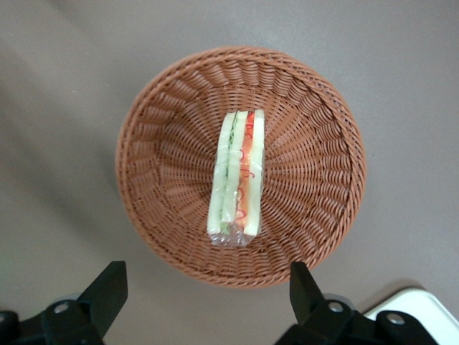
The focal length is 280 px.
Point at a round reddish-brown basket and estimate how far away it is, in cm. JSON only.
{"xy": [314, 156], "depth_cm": 35.6}
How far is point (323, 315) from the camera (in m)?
0.10
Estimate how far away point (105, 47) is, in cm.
35.0
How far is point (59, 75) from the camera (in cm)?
36.4
